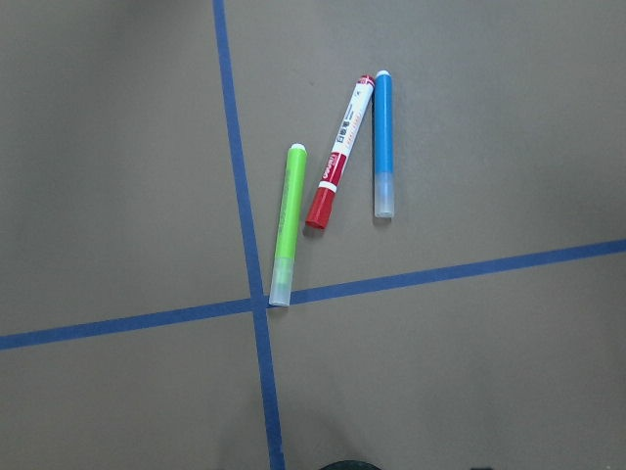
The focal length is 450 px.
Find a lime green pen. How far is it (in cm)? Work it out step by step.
Location: (296, 156)
Endpoints: (279, 304), (298, 143)
Span in the image = √((298 - 279)² + (304 - 143)²) = 162 px
Physical span ≈ 13.2 cm
Distance from the camera = focal length · physical span / span in the image = 450 · 13.2 / 162 = 36.7 cm
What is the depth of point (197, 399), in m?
0.322
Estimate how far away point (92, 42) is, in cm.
41.2
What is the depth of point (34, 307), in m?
0.340
